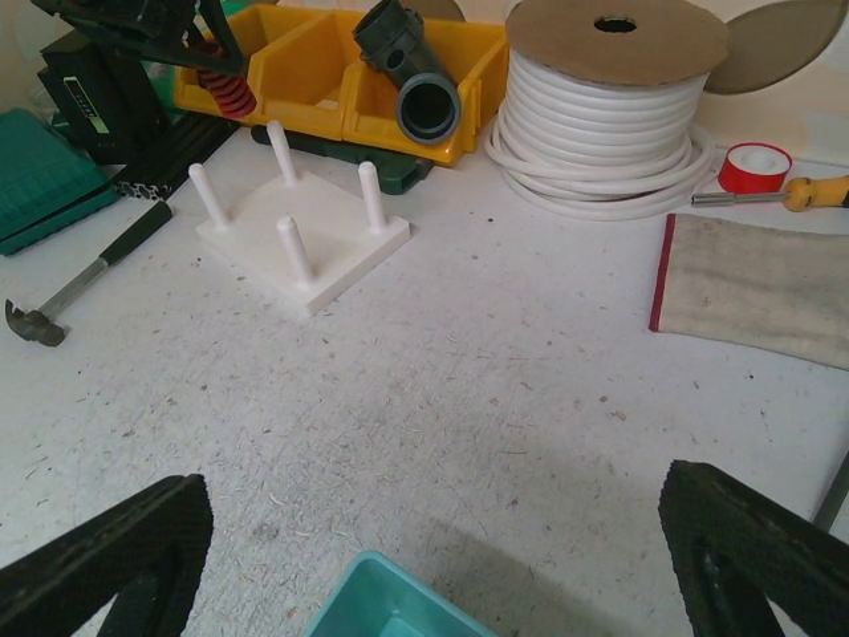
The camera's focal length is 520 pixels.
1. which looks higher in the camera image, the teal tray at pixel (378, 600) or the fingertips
the fingertips
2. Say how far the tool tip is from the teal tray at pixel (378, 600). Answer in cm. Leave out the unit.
17
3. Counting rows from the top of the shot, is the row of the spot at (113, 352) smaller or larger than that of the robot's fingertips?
smaller
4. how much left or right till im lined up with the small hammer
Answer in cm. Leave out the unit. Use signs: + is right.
-31
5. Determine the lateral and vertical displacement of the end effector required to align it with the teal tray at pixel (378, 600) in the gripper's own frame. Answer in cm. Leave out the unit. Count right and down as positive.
-2, 15
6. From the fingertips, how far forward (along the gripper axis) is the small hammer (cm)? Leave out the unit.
27
